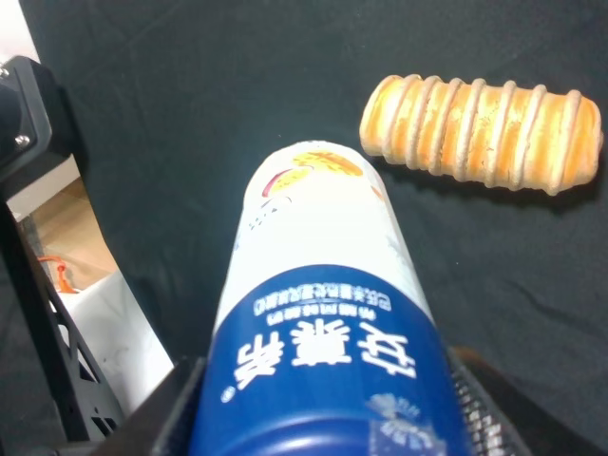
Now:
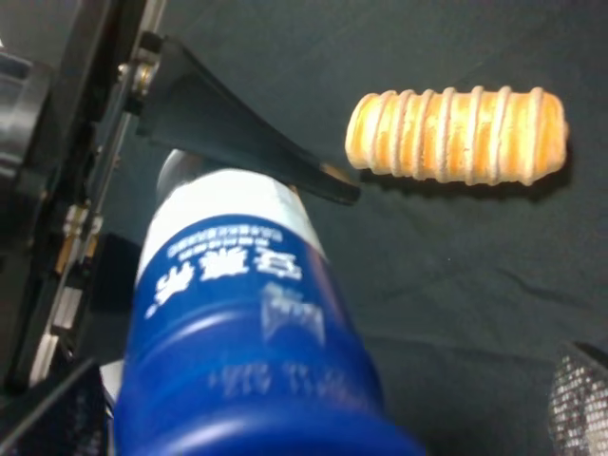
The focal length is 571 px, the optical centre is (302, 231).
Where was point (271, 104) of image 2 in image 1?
[284, 75]
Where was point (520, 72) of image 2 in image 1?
[557, 70]
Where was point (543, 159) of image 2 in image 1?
[573, 169]
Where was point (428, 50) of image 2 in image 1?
[461, 35]
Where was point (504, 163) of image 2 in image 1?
[530, 169]
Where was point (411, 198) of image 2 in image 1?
[425, 193]
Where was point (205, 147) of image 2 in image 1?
moved
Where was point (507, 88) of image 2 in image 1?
[543, 87]
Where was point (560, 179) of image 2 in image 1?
[586, 191]
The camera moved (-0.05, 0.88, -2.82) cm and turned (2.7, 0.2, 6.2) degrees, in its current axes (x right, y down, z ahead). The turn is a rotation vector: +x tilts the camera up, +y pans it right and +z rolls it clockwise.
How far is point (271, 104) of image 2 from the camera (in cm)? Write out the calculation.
Match in image 1: (284, 75)
Lens distortion: small
Corrected for the turn = (284, 75) rotated by (-2.7, -0.2, -6.2) degrees = (267, 106)
Parallax in x = 267 − 271 = -4 px, too small to triangulate
Depth ≈ 47.8 cm
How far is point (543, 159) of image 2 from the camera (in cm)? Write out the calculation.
Match in image 1: (573, 169)
Lens distortion: small
Corrected for the turn = (573, 169) rotated by (-2.7, -0.2, -6.2) degrees = (562, 168)
Parallax in x = 562 − 543 = 19 px
Pixels from centre = 562 − 302 = 260 px
Depth = (focal length × move right − pixels from centre × move ahead) ÷ parallax = (571 × (-0.05) − 260 × (-2.82)) ÷ 19 = (-28.55 − (-733.2)) ÷ 19 = 704.65 ÷ 19 = 37.1 cm
